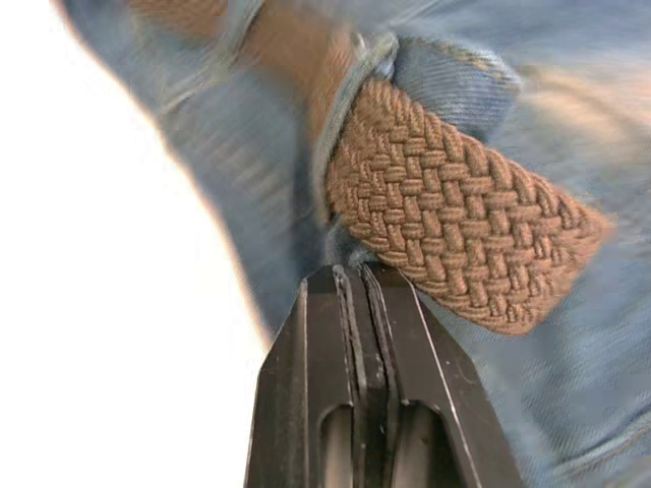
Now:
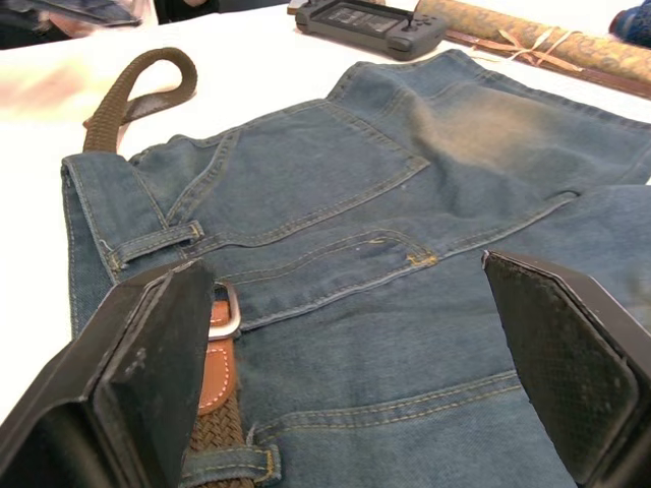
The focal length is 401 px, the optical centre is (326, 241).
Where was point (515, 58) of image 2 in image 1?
out of view
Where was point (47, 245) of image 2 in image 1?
out of view
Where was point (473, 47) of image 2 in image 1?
out of view
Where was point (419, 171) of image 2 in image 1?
out of view
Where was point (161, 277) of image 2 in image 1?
on the gripper
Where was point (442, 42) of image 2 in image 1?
out of view
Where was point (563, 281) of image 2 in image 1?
on the gripper
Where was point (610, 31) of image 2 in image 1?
out of view
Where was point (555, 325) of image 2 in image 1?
on the gripper
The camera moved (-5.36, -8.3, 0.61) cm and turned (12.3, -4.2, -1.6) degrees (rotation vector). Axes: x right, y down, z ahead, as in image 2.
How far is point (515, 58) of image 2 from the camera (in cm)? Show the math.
Same point in image 1: out of view, so can't triangulate
Depth ≈ 50.3 cm
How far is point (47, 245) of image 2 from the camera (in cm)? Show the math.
Same point in image 1: out of view, so can't triangulate
Depth ≈ 27.4 cm
